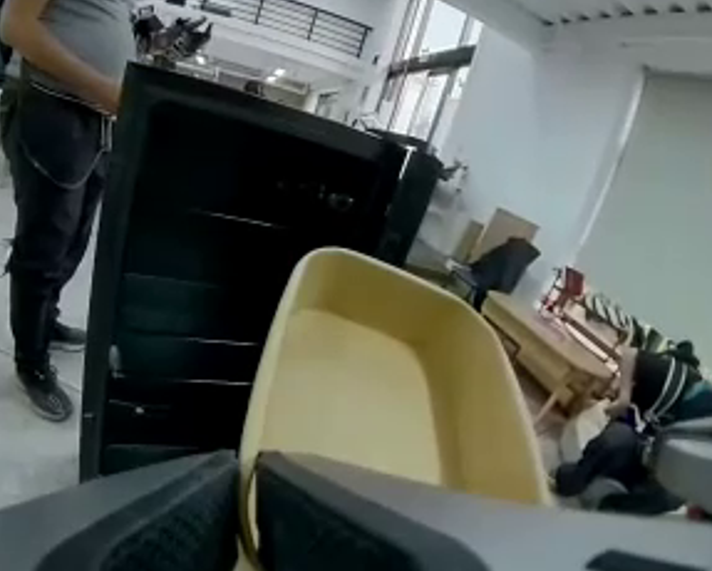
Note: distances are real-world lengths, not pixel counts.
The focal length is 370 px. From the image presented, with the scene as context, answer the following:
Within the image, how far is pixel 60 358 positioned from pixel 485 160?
167.84 inches

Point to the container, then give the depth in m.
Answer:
(390, 386), 0.188 m

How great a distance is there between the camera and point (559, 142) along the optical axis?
10.934ft

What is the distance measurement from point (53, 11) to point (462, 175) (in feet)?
13.61

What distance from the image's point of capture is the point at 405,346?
212mm

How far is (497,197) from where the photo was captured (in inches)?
154.04

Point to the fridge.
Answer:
(229, 259)

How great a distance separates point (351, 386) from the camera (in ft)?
0.58

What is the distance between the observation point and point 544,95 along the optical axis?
11.441 ft

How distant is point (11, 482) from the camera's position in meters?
0.66

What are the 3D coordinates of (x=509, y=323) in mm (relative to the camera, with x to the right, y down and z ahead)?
(1043, 256, 2605)

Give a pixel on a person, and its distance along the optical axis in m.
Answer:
[75,50], 0.638 m

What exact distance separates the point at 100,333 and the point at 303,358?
15.73 inches

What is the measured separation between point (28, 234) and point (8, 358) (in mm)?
612

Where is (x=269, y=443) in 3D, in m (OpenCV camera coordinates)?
(-0.031, 0.062, 0.138)

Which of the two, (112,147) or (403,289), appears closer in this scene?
(403,289)

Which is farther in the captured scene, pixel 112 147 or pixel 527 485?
pixel 112 147

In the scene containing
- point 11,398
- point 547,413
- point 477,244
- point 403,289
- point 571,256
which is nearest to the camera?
point 403,289

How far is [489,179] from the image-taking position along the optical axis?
4027mm

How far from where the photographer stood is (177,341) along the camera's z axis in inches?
21.81
